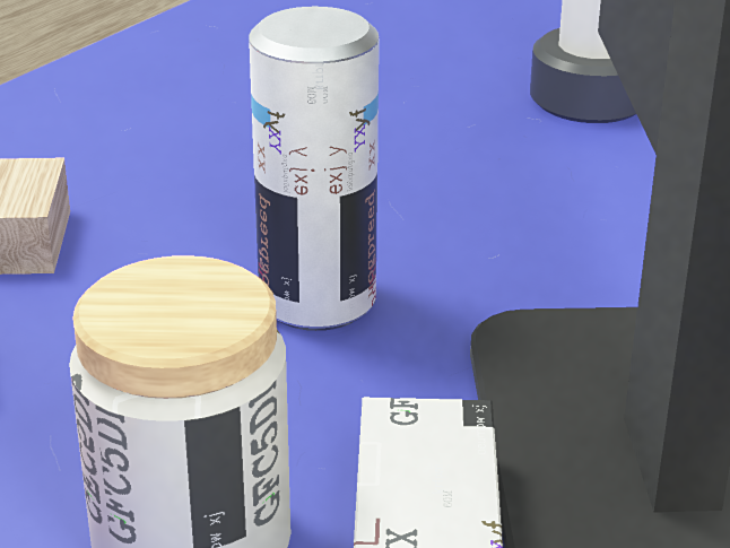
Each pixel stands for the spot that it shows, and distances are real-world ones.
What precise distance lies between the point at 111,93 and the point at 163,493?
434mm

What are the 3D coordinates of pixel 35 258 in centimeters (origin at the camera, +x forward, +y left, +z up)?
(67.4, 15.3, 0.7)

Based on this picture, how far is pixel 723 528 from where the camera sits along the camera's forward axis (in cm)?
51.6

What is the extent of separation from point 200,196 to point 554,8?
1.118 feet

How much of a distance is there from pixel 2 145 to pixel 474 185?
0.850 ft

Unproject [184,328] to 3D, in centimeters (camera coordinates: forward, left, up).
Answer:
(45.6, 5.7, -1.7)

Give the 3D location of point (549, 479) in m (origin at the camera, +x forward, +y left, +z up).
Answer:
(0.538, -0.069, -0.076)

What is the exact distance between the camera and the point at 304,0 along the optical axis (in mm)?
981

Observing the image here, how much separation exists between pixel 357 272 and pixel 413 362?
0.046 metres

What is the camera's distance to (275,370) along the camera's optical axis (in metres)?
0.469

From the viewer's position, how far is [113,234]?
2.331 feet

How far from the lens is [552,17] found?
958 mm

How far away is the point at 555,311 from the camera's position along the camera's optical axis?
0.636m

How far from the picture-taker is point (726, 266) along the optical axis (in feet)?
1.538

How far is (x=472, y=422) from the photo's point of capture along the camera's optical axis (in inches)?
20.57

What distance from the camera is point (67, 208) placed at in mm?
720
